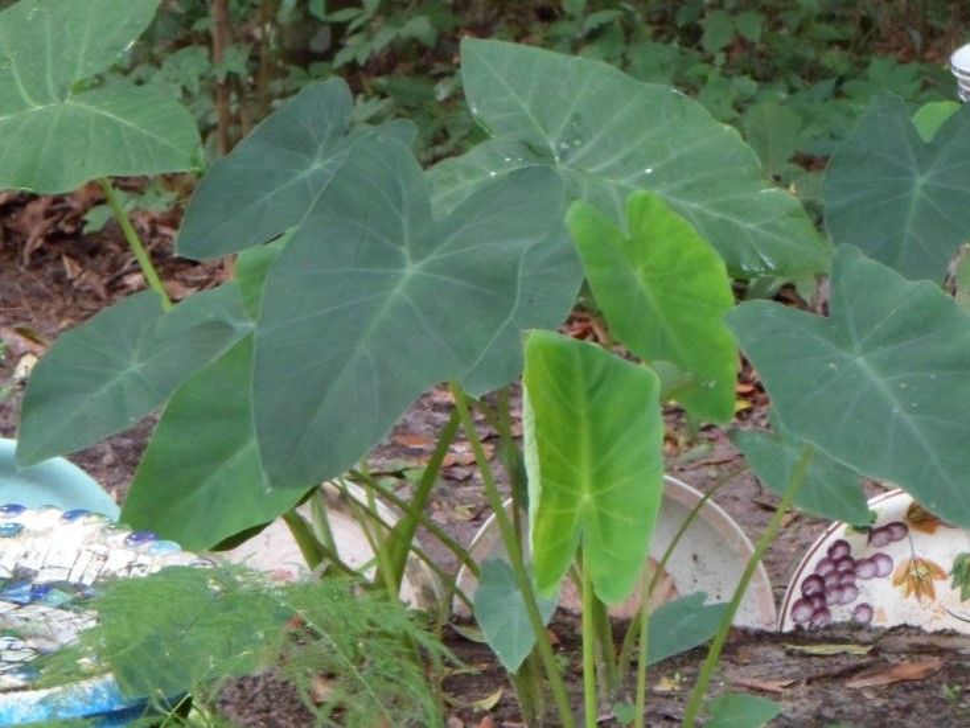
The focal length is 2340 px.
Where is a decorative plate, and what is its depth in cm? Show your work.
Location: (686, 563)
Edge pixels: (472, 550), (763, 566)
Apparent size = sqrt((763 - 472)**2 + (566 - 550)**2) = 291 px
Actual size ~ 27.8 cm
Depth = focal length * actual size / apparent size = 2340 * 27.8 / 291 = 223.5 cm
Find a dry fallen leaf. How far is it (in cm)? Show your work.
Location: (897, 673)
Edge pixels: (845, 683), (942, 663)
Apparent size = sqrt((942 - 845)**2 + (683 - 663)**2) = 99 px
Actual size ~ 8.2 cm
Depth = focal length * actual size / apparent size = 2340 * 8.2 / 99 = 193.8 cm
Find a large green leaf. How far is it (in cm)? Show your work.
Location: (627, 152)
Edge pixels: (463, 78), (825, 245)
Apparent size = sqrt((825 - 463)**2 + (245 - 78)**2) = 399 px
Actual size ~ 31.6 cm
Depth = focal length * actual size / apparent size = 2340 * 31.6 / 399 = 185.3 cm
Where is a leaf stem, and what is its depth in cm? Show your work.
Location: (134, 242)
Edge pixels: (102, 177), (168, 308)
Apparent size = sqrt((168 - 102)**2 + (308 - 177)**2) = 147 px
Actual size ~ 11.9 cm
Depth = focal length * actual size / apparent size = 2340 * 11.9 / 147 = 189.4 cm
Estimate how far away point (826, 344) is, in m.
1.59
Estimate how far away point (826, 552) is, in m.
2.17
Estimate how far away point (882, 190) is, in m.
1.88
